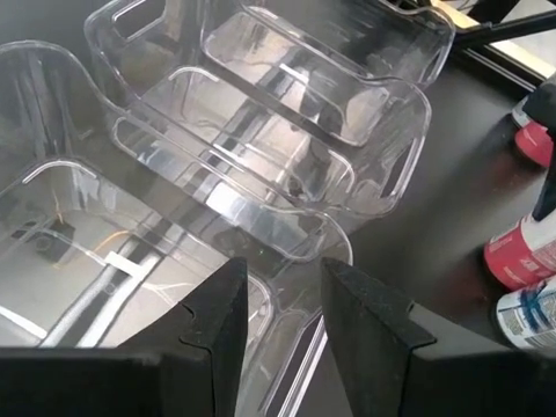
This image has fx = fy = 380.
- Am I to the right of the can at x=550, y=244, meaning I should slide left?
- Nope.
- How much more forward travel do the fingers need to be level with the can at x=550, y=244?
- 207 millimetres.
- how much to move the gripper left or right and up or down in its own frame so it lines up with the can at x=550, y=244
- Right 257 millimetres, down 86 millimetres.
